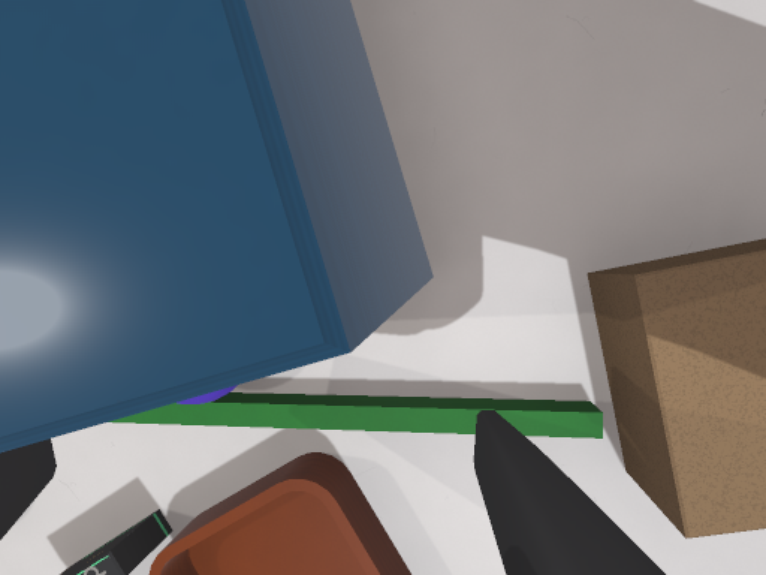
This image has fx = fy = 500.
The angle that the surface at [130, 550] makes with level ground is 90°.
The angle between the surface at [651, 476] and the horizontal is 90°.
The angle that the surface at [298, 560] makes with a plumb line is 90°.
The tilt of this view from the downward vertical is 7°.
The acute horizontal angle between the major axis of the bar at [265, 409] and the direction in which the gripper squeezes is 0°.
